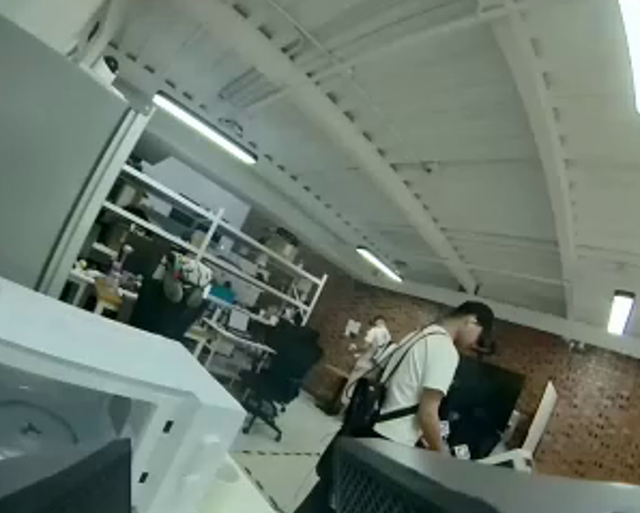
closer to camera (the surface at (95, 3) vs the surface at (164, 237)) ... surface at (95, 3)
the surface at (522, 252) camera distance (meters) ... 3.6
the surface at (531, 361) vs the surface at (492, 400) nearer camera ... surface at (492, 400)
depth at the surface at (434, 61) (meters) ... 1.9
viewer distance to the surface at (314, 456) (meters) ... 3.1
Euclidean the surface at (434, 61)–the surface at (95, 3) (meters) ... 1.8
